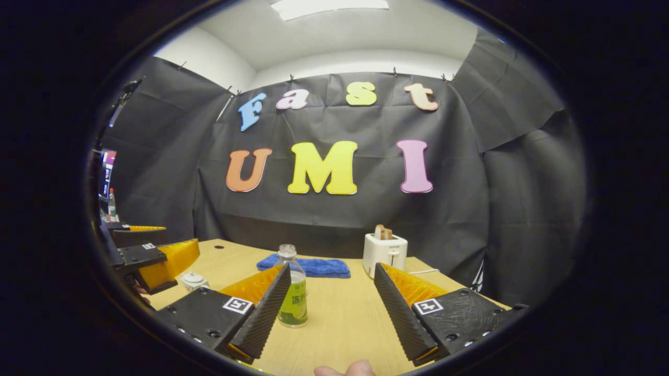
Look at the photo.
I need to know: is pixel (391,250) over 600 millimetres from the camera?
no

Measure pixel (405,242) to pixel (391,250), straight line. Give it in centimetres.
approx 5.8 centimetres

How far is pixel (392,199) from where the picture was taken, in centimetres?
I'd say 74.4 centimetres.

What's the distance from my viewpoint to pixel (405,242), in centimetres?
Around 49.9 centimetres.

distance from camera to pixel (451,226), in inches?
26.0 inches.

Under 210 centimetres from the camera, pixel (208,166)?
yes

